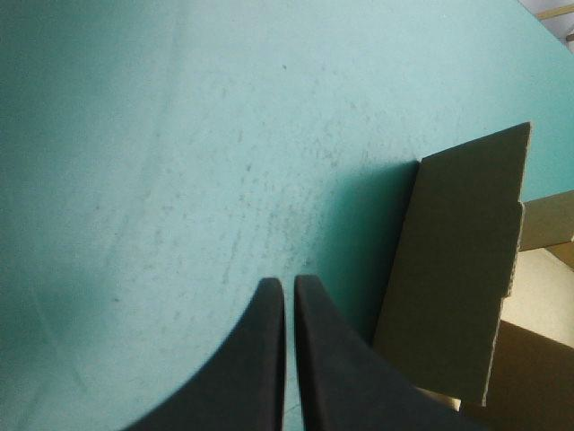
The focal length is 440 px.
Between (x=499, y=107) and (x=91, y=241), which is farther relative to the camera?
(x=499, y=107)

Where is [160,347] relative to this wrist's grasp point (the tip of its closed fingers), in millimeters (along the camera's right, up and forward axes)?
(-69, -54, 127)

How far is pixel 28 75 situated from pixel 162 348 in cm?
16.2

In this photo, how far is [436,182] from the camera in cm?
34.7

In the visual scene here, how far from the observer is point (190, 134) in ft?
0.90

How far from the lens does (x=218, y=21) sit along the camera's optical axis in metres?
0.30

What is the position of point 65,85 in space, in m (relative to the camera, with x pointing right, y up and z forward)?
(-0.117, 0.058, 0.242)

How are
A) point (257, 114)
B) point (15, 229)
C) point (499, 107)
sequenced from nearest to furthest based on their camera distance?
point (15, 229) → point (257, 114) → point (499, 107)

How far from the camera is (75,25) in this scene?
250 mm

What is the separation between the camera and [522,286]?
0.43 meters

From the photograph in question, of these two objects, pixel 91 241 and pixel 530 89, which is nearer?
pixel 91 241

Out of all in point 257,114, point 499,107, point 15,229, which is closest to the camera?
point 15,229

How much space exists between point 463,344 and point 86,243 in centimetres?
21.5

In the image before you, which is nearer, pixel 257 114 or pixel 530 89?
pixel 257 114

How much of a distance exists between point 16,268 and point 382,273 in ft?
0.79

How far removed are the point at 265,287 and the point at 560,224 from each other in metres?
0.32

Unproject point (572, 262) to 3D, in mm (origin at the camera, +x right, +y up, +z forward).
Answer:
(301, -72, 467)

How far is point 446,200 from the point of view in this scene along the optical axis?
0.33 metres

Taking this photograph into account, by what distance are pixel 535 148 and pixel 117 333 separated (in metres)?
0.45

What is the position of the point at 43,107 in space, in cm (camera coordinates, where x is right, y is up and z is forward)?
(-12.6, 4.5, 23.5)

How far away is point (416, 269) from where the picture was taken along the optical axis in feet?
1.05

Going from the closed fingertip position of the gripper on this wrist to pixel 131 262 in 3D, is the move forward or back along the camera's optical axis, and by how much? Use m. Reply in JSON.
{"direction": "forward", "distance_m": 0.126}

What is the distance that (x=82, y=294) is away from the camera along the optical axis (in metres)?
0.23

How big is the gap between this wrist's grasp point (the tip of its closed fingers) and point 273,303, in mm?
22

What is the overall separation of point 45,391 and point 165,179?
0.402 feet

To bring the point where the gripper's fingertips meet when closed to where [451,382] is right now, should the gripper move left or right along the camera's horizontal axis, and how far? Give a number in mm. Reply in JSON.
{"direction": "right", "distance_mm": 87}

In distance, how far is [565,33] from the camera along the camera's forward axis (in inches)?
78.57
